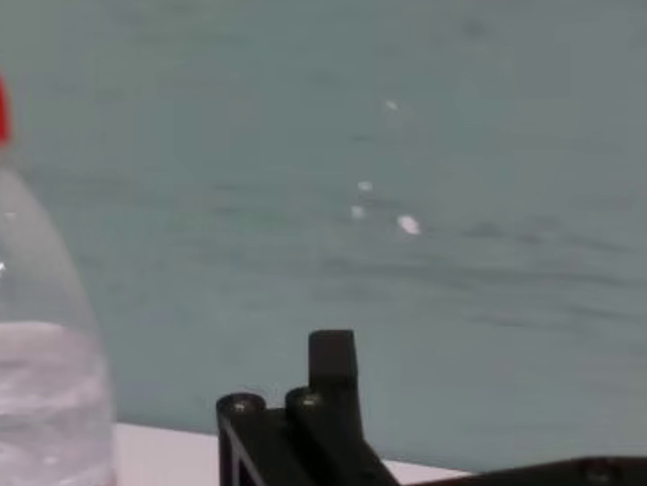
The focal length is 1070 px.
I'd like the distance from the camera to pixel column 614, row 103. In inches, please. ~18.4 in.
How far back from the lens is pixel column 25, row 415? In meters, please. ~0.260 m.
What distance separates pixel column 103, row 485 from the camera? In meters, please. ~0.278 m.
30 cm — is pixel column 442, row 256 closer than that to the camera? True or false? False.
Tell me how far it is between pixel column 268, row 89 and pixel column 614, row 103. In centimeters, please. ~16.7 cm.
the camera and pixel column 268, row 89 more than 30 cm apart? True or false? True.
